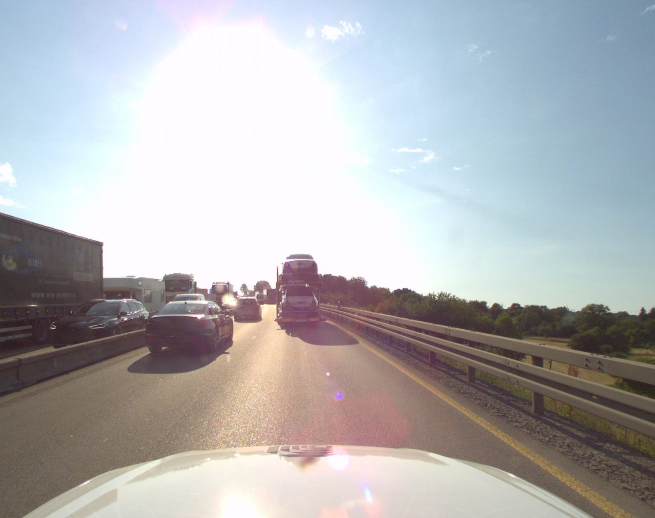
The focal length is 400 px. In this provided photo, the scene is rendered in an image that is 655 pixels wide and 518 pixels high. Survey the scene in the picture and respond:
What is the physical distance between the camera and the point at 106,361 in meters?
9.17

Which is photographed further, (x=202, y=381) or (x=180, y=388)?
(x=202, y=381)

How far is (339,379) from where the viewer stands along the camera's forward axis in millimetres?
7159

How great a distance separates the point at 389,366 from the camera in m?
8.66

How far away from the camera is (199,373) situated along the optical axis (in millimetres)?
7772

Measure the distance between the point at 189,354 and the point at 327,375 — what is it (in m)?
4.60

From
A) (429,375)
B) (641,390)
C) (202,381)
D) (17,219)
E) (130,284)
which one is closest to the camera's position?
(202,381)

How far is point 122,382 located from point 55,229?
31.7 ft

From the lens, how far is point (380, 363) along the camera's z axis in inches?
354

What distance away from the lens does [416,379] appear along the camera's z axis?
23.9 ft

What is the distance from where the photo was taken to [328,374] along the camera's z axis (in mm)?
7692

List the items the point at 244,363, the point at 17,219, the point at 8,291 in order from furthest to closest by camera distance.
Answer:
the point at 17,219 → the point at 8,291 → the point at 244,363

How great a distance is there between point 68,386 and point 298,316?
15118mm

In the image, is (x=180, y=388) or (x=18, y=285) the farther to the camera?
(x=18, y=285)

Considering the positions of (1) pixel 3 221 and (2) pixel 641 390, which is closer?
(1) pixel 3 221

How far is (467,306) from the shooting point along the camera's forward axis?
80638 millimetres

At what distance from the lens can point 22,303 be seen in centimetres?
1163

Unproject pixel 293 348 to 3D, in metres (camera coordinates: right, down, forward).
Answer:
(-1.09, 2.65, 11.88)

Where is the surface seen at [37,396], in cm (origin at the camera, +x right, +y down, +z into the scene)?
(-462, 214, 587)

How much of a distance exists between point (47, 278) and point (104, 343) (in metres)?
5.40

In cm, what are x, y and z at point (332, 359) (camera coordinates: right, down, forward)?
(7, 241, 964)

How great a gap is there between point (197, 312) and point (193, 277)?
2597 cm

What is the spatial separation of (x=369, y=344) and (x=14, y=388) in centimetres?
906
